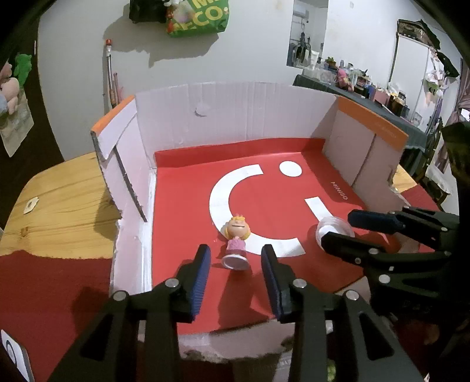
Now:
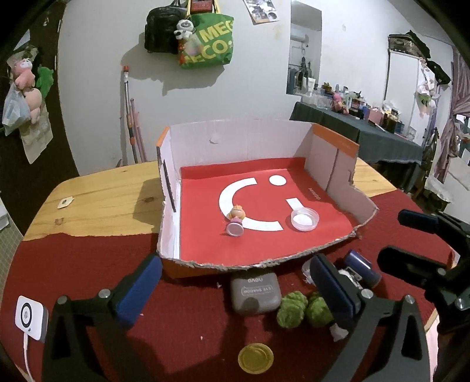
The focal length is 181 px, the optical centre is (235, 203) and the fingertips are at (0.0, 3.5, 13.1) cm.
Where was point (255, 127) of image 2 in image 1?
[259, 94]
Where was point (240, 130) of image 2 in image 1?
[240, 97]
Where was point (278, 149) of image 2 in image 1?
[290, 126]
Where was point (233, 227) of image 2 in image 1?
[233, 261]
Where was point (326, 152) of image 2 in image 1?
[356, 135]
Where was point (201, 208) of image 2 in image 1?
[185, 213]
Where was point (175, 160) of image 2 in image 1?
[146, 141]
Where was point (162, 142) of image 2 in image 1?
[106, 124]
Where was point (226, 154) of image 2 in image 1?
[219, 131]
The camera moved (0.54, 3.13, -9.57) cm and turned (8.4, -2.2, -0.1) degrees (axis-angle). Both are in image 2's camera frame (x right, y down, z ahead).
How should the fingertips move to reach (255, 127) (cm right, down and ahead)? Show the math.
In image 1: (259, 94)
Lens distortion: too large to triangulate
Estimated depth ≈ 30.5 cm
Right of the camera ≈ 3.6 cm
Down from the camera ≈ -13.7 cm
From the fingertips = (right, down, depth) − fingertips = (3.6, -13.7, 30.5) − (0.0, 3.5, 13.1) = (3.6, -17.2, 17.4) cm
Between the fingers? no
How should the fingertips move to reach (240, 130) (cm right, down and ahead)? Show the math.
In image 1: (240, 97)
Lens distortion: too large to triangulate
Estimated depth ≈ 30.4 cm
Right of the camera ≈ 0.9 cm
Down from the camera ≈ -12.9 cm
From the fingertips = (right, down, depth) − fingertips = (0.9, -12.9, 30.4) − (0.0, 3.5, 13.1) = (0.9, -16.4, 17.3) cm
Between the fingers? no
